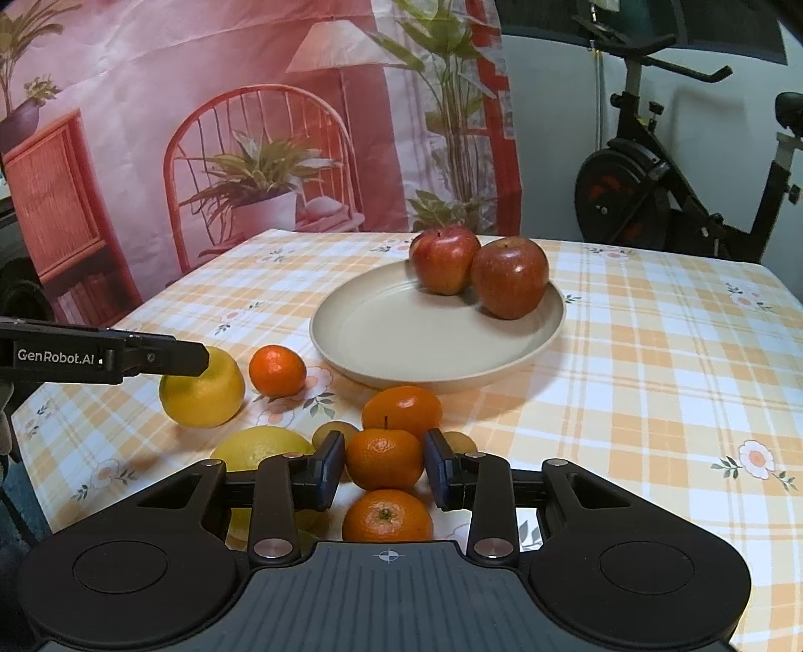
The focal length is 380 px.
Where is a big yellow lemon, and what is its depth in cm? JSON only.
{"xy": [205, 401], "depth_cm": 21.6}
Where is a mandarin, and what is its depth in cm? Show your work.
Position in the image: (408, 408)
Endpoints: (366, 403), (441, 417)
Span in the image = √((441 − 366)² + (417 − 403)²) = 76 px
Actual span ≈ 4.0 cm
Distance = focal length × actual span ÷ span in the image = 380 × 4.0 ÷ 76 = 20.0 cm
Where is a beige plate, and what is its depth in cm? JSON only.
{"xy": [389, 333], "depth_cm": 29.7}
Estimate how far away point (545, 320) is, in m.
0.264
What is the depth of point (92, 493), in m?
0.198
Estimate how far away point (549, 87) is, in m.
1.110
